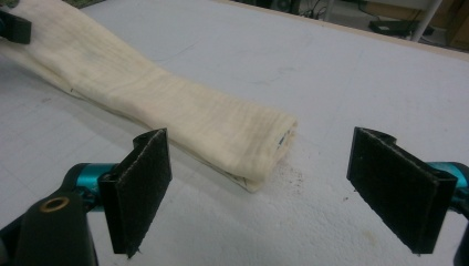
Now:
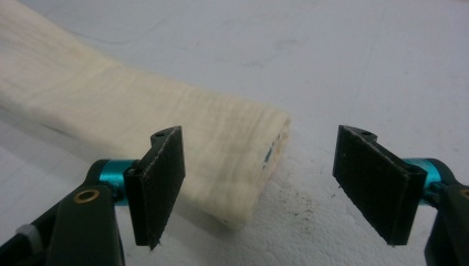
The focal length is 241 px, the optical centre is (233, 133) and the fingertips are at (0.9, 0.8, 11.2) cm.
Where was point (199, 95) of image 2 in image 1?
[231, 100]
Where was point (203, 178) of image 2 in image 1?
[234, 154]
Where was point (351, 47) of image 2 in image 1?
[335, 76]
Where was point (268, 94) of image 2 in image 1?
[273, 104]
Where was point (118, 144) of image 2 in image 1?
[175, 125]
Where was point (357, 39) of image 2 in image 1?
[340, 71]
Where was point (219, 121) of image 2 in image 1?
[246, 119]
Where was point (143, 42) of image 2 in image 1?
[175, 61]
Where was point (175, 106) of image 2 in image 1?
[213, 106]
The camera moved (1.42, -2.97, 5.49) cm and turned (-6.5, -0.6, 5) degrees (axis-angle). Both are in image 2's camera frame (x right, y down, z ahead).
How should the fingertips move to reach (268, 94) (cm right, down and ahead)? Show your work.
In image 1: (273, 104)
Lens distortion: small
With the camera's turn undone = (273, 104) rotated by (6.5, 0.6, -5) degrees = (273, 72)
Parallax in y = 72 - 94 = -22 px
Pixels from centre = 72 - 133 = -61 px
Depth = (focal length * move down - pixels from centre * move ahead) / parallax = (241 * (-2.97) - (-61) * 5.49) / (-22) = (-715.77 - (-334.89)) / (-22) = -380.88 / (-22) = 17.3 cm
Right of the camera = (x - centre x) * depth / focal length = (268 - 233) * 17.3 / 241 = 2.5 cm
Down from the camera = (y - centre y) * depth / focal length = (94 - 133) * 17.3 / 241 = -2.8 cm
Offset = (right, down, depth) - fingertips = (2.5, -2.8, 17.3) - (0.9, 0.8, 11.2) = (1.6, -3.6, 6.1) cm
Between the fingers? no
